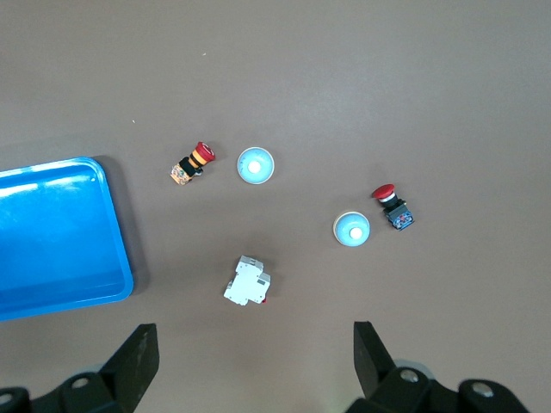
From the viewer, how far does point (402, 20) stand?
54.2 centimetres

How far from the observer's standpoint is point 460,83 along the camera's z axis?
55.9 cm

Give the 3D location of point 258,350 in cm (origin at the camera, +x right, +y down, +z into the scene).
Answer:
(-3.7, 28.1, 65.3)

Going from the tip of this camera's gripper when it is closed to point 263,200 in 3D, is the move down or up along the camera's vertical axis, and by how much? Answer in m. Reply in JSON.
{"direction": "up", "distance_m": 0.074}

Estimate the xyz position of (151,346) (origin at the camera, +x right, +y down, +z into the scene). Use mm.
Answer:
(-54, 60, 144)

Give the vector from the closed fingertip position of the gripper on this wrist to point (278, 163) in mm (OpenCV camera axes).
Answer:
(13, -139, 423)

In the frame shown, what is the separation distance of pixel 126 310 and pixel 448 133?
67.4 cm

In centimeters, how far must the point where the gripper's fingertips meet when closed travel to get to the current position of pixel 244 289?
44.0

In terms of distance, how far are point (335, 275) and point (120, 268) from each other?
1.315 feet

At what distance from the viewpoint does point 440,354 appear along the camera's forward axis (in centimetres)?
65.2

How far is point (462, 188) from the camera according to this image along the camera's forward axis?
1.943 ft

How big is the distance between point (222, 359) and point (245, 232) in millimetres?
264

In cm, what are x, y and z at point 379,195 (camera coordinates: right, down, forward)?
(17.4, -2.1, 57.1)

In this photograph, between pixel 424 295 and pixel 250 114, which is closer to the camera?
pixel 250 114

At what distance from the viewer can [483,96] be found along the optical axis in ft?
1.848

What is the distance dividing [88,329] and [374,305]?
0.557 meters

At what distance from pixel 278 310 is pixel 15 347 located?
526 mm

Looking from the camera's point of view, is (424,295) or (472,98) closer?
(472,98)

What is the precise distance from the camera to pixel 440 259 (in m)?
0.616

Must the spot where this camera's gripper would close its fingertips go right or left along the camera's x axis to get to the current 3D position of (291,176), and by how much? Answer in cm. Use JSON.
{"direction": "right", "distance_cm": 3.6}

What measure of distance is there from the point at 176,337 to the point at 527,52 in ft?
2.642

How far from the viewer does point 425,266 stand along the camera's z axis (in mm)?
619

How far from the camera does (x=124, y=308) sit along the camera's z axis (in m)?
0.637

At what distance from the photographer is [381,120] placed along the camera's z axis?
22.52 inches
